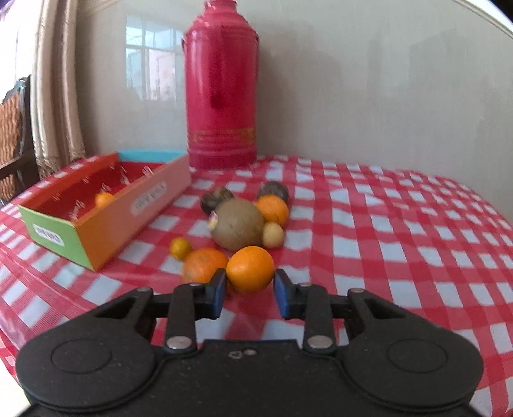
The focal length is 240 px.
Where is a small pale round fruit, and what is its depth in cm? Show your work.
Pixel: (273, 235)
Edges: (273, 222), (273, 248)
Apparent size = 248 - 222 = 26 px
Actual size ≈ 2.6 cm
Distance from the camera = focal length * actual size / apparent size = 240 * 2.6 / 26 = 24.0 cm
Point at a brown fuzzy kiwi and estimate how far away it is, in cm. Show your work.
Pixel: (237, 222)
Edges: (211, 230), (262, 218)
Apparent size = sqrt((262 - 211)^2 + (230 - 218)^2) = 52 px
Actual size ≈ 5.1 cm
Distance from the camera = focal length * actual size / apparent size = 240 * 5.1 / 52 = 23.5 cm
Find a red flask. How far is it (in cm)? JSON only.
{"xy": [220, 44], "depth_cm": 31.0}
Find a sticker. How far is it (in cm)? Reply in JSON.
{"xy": [157, 191], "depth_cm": 29.3}
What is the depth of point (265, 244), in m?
0.235
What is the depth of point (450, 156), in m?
0.434
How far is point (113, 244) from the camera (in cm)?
22.4
